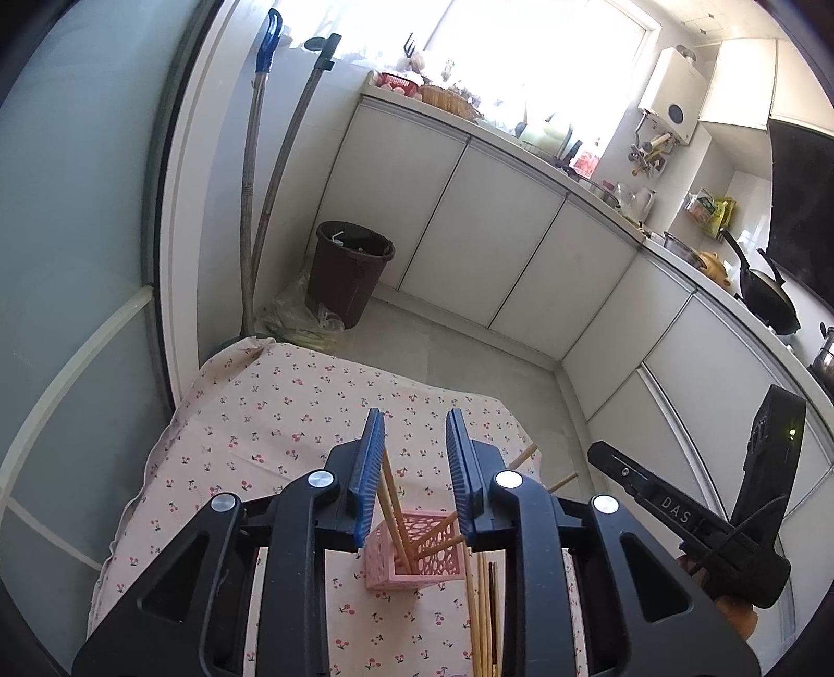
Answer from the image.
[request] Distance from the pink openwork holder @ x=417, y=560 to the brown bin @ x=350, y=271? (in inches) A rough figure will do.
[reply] about 31 in
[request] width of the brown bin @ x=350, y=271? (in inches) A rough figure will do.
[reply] about 9 in
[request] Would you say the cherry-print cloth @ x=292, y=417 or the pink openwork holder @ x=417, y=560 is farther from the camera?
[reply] the cherry-print cloth
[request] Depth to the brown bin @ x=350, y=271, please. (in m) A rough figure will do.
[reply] about 0.91 m
